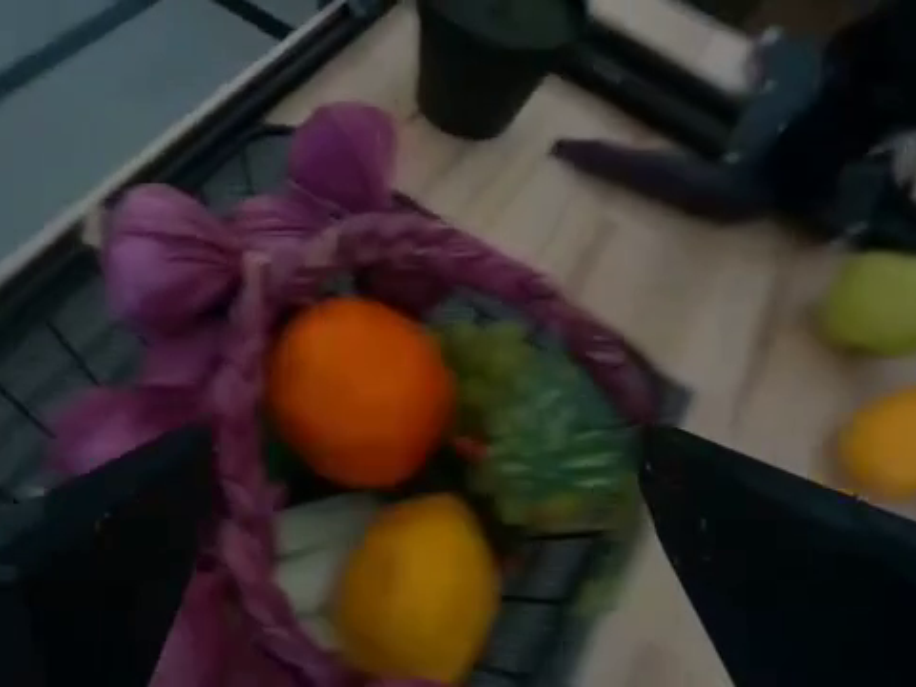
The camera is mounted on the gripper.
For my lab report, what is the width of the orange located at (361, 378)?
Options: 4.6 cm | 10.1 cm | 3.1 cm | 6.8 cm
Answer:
6.8 cm
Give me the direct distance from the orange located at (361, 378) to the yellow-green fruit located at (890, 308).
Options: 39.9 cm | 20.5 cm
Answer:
39.9 cm
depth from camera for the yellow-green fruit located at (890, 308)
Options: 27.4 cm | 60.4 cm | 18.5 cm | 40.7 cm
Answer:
40.7 cm
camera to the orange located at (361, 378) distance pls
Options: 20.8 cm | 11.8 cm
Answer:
20.8 cm
